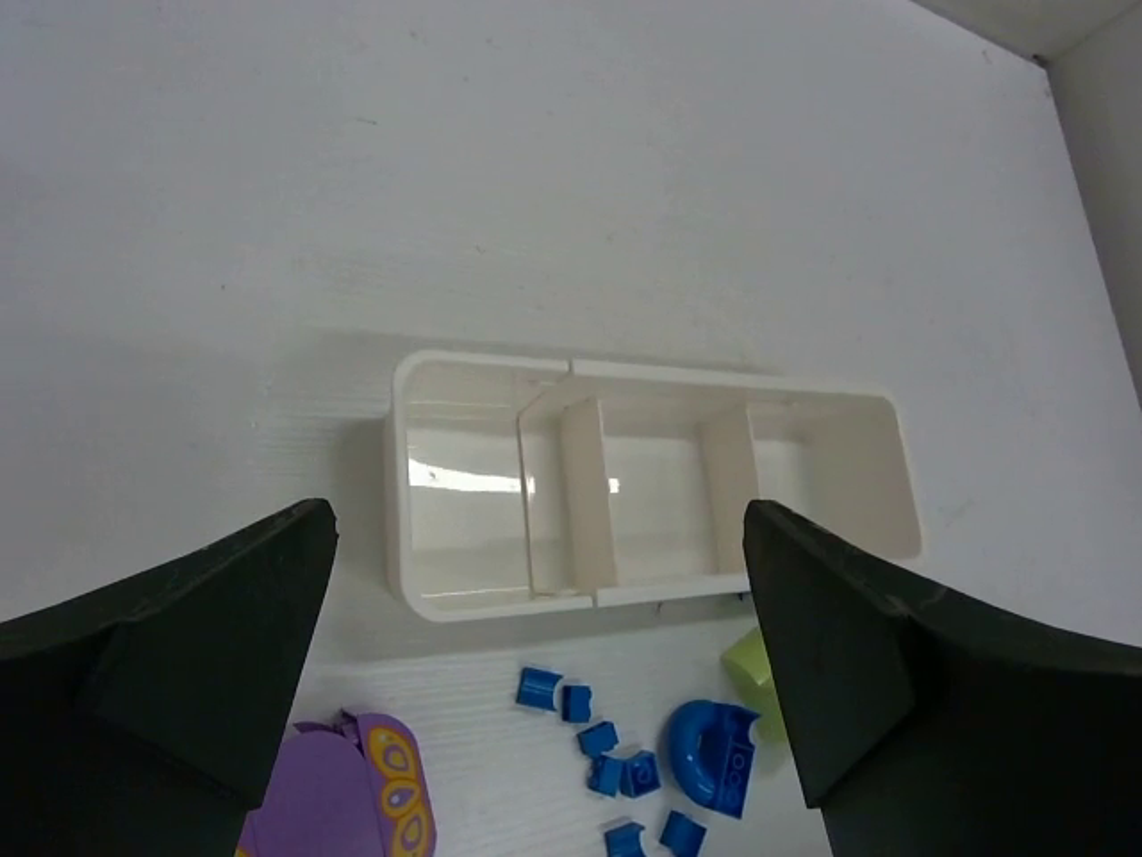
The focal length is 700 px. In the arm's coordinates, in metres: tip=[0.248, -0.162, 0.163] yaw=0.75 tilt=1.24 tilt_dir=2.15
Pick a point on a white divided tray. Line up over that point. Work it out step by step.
White divided tray: pixel (557, 482)
Spot straight below the gripper: (404, 578)
Error right in the image ≈ 0.076 m
Error up in the image ≈ 0.051 m
Image right, in the arm's axes = (cos(yaw), sin(yaw)) = (cos(0.75), sin(0.75)) = (0.732, 0.682)
Image up, in the arm's axes = (-sin(yaw), cos(yaw)) = (-0.682, 0.732)
Move = error right × image right + error up × image up = 0.076 × (0.732, 0.682) + 0.051 × (-0.682, 0.732) = (0.021, 0.089) m
New position = tip + move = (0.248, -0.162) + (0.021, 0.089) = (0.269, -0.073) m
Distance to move = √(0.021² + 0.089²) = 0.091 m
Lined up to begin with (within 0.02 m)? 0.091 ≥ 0.02, so no
